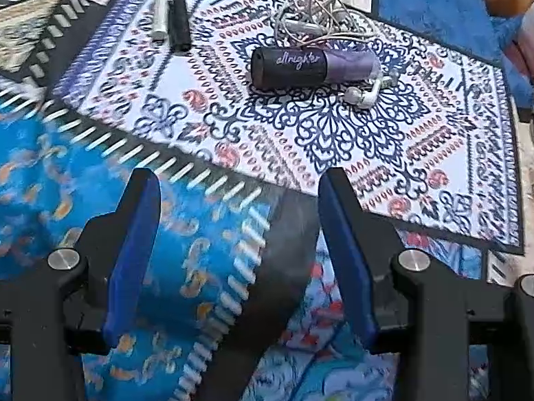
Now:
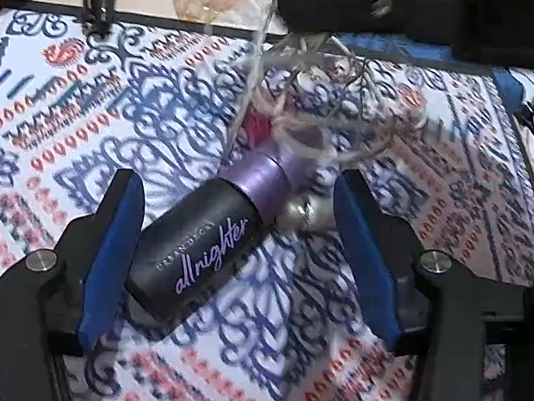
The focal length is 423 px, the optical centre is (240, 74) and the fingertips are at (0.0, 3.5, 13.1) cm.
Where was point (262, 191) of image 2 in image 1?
[334, 61]
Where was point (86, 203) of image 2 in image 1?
[244, 57]
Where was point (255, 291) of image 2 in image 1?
[319, 116]
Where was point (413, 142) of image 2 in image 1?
[429, 82]
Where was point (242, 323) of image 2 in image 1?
[309, 129]
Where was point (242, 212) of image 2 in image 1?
[321, 61]
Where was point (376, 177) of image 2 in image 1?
[399, 90]
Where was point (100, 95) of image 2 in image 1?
[260, 14]
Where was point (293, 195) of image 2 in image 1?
[349, 77]
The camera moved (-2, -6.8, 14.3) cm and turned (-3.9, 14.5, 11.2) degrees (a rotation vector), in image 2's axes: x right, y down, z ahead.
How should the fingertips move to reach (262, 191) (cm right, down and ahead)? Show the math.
In image 1: (334, 61)
Lens distortion: small
Corrected for the turn = (334, 61) rotated by (3.9, -14.5, -11.2) degrees = (219, 25)
Shift in y = 25 − 191 = -166 px
Pixels from centre = 25 − 74 = -49 px
Depth = (focal length × move down − pixels from centre × move ahead) / shift = (423 × (-6.8) − (-49) × 14.3) / (-166) = (-2876.4 − (-700.7)) / (-166) = -2175.7 / (-166) = 13.1 cm
Right of the camera = (x − centre x) × depth / focal length = (262 − 240) × 13.1 / 423 = 0.7 cm
Down from the camera = (y − centre y) × depth / focal length = (191 − 74) × 13.1 / 423 = 3.6 cm
From the fingertips = (right, down, depth) − fingertips = (0.7, 3.6, 13.1) − (0.0, 3.5, 13.1) = (0.7, 0.1, 0.0) cm
Between the fingers? yes
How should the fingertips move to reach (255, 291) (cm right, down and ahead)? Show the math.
In image 1: (319, 116)
Lens distortion: too large to triangulate
Estimated depth ≈ 12.8 cm
Right of the camera ≈ 0.5 cm
Down from the camera ≈ 7.3 cm
From the fingertips = (right, down, depth) − fingertips = (0.5, 7.3, 12.8) − (0.0, 3.5, 13.1) = (0.5, 3.8, -0.3) cm
Between the fingers? no
